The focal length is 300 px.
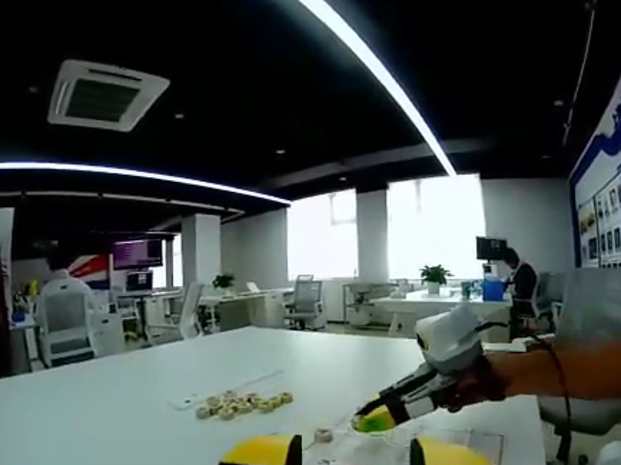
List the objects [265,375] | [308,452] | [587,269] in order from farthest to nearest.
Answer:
[587,269] > [265,375] > [308,452]

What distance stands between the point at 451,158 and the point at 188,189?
4.663 m

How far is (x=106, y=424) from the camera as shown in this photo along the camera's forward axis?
360mm

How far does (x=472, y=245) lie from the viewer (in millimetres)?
4274

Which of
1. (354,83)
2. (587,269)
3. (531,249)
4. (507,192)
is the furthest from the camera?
(507,192)

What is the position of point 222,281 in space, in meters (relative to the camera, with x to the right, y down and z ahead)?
(-1.415, 0.727, 4.695)

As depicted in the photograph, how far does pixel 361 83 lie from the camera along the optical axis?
2859 millimetres

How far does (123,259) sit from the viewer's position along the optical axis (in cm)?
284.0

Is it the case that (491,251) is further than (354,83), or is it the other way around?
(491,251)

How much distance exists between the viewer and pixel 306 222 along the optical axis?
20.368 feet

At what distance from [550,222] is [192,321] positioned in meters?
4.897

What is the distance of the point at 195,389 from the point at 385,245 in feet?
15.778

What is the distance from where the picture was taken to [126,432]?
13.51 inches

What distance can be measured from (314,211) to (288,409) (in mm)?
5756

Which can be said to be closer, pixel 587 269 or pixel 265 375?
pixel 265 375

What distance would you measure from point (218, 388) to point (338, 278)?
4.972 metres

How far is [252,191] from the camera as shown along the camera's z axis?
17.869 ft

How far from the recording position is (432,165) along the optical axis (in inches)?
183.77

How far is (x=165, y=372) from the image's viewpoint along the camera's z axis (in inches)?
26.49

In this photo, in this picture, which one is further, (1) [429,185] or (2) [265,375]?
(1) [429,185]

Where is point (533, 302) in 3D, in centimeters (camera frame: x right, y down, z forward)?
(244.0, 65.0, 263.8)

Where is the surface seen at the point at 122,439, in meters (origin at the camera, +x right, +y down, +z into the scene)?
(-0.306, 0.286, 0.319)

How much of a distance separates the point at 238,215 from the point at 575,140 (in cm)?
667.9
